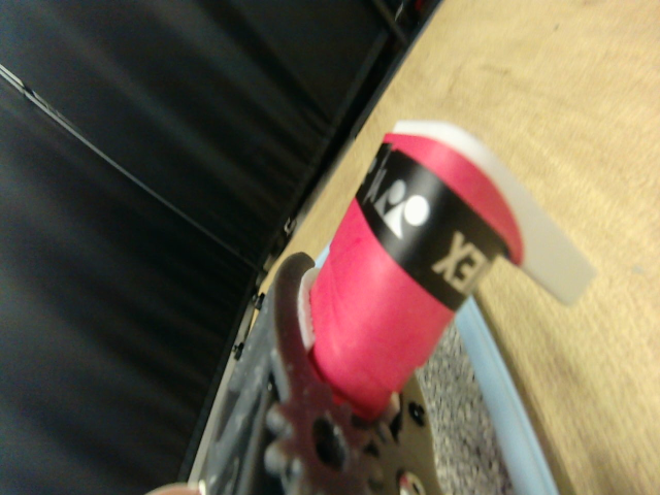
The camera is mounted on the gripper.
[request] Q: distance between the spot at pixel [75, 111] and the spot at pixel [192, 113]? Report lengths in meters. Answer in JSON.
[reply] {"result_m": 0.174}
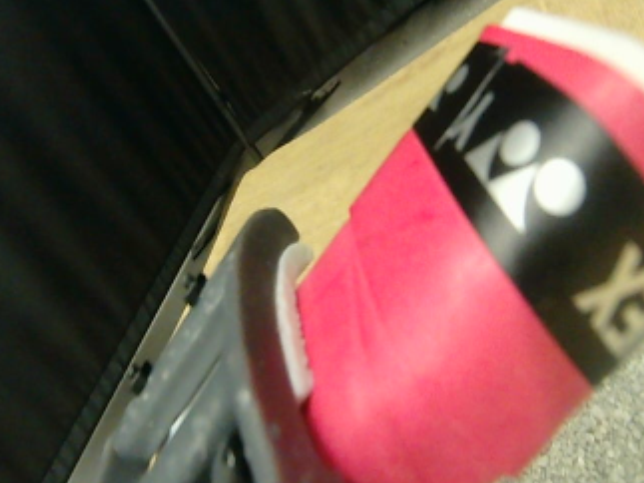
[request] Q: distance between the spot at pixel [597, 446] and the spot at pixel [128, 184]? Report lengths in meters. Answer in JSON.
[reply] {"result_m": 0.405}
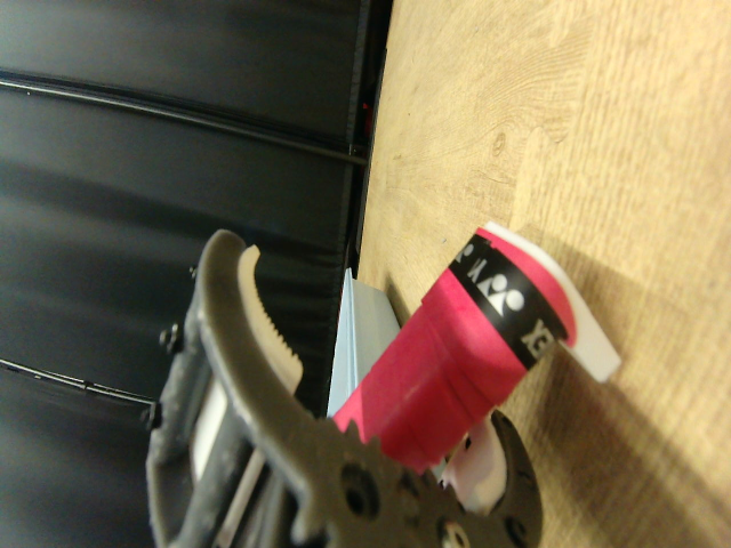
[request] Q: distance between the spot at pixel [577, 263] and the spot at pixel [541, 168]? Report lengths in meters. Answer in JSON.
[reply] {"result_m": 0.034}
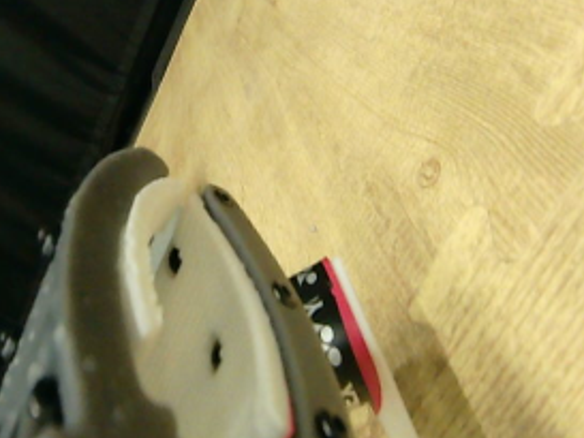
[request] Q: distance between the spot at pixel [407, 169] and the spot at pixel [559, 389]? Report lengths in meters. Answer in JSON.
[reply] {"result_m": 0.077}
